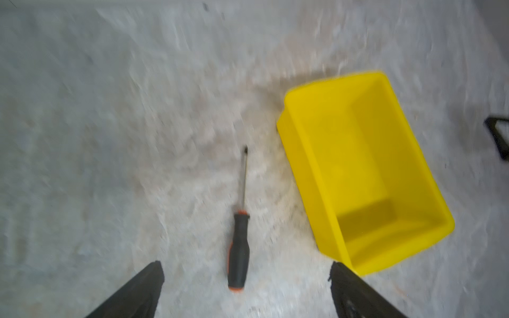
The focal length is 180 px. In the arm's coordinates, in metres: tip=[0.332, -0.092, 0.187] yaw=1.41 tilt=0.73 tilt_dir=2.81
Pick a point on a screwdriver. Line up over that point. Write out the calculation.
Screwdriver: pixel (239, 247)
Going straight down, the gripper lands at: (231, 230)
Error right in the image ≈ 0.010 m
Error up in the image ≈ -0.018 m
Image right, in the arm's axes = (cos(yaw), sin(yaw)) = (cos(1.41), sin(1.41)) = (0.160, 0.987)
Image up, in the arm's axes = (-sin(yaw), cos(yaw)) = (-0.987, 0.160)
Move = error right × image right + error up × image up = 0.010 × (0.160, 0.987) + (-0.018) × (-0.987, 0.160) = (0.019, 0.007) m
Target = tip + move = (0.332, -0.092) + (0.019, 0.007) = (0.351, -0.085) m
Length of the move = √(0.019² + 0.007²) = 0.02025 m
Already lined up (within 0.02 m)? 0.02025 ≥ 0.02, so no
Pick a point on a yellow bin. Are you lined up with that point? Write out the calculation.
Yellow bin: pixel (379, 214)
Going straight down, the gripper lands at: (231, 230)
Error right in the image ≈ 0.253 m
Error up in the image ≈ 0.018 m
Image right, in the arm's axes = (cos(yaw), sin(yaw)) = (cos(1.41), sin(1.41)) = (0.160, 0.987)
Image up, in the arm's axes = (-sin(yaw), cos(yaw)) = (-0.987, 0.160)
Move = error right × image right + error up × image up = 0.253 × (0.160, 0.987) + 0.018 × (-0.987, 0.160) = (0.023, 0.253) m
Target = tip + move = (0.332, -0.092) + (0.023, 0.253) = (0.355, 0.161) m
Length of the move = √(0.023² + 0.253²) = 0.254 m
Lined up (within 0.02 m)? 0.254 ≥ 0.02, so no
